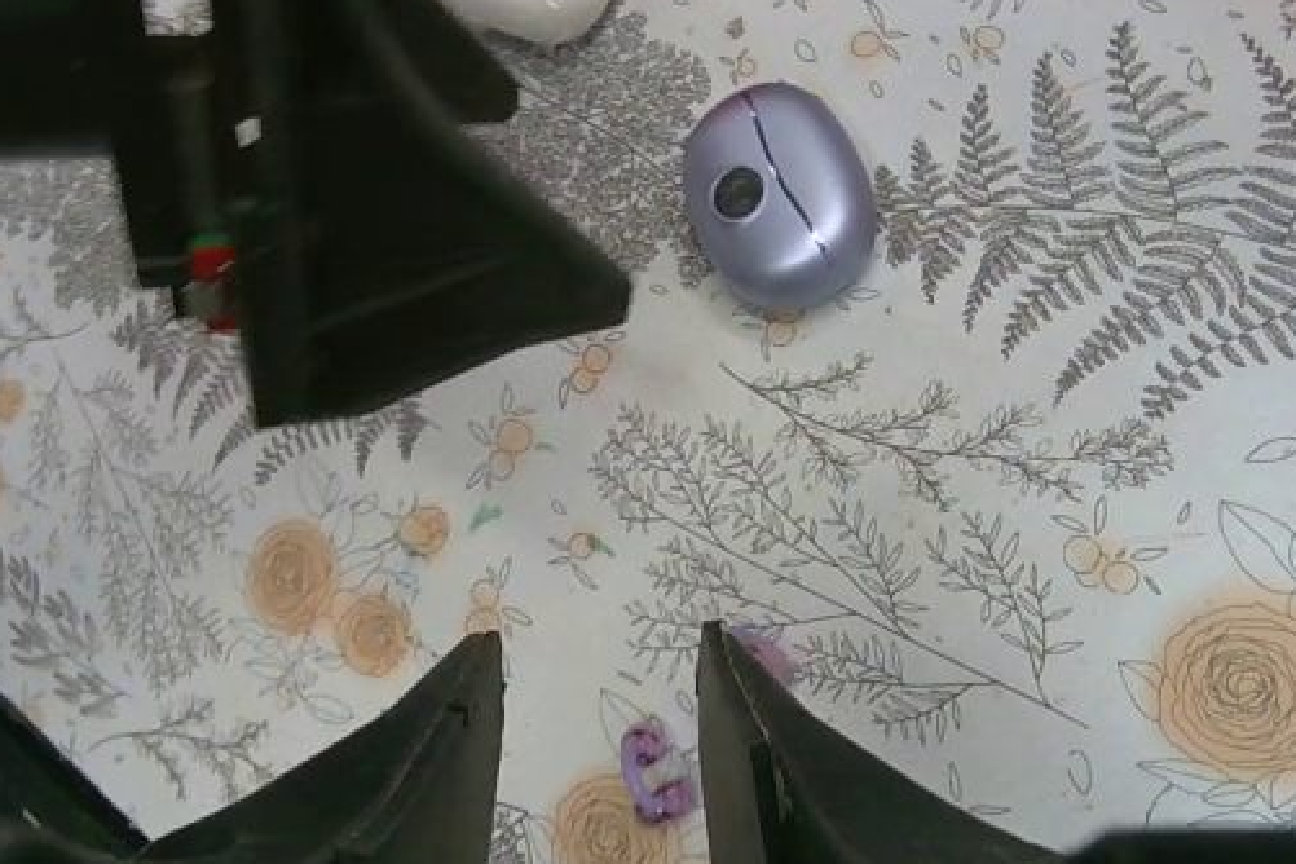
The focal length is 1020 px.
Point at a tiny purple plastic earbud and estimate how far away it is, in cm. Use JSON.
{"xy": [645, 746], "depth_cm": 28.9}
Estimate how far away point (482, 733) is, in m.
0.12
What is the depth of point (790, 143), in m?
0.27
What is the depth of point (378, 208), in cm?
17.9
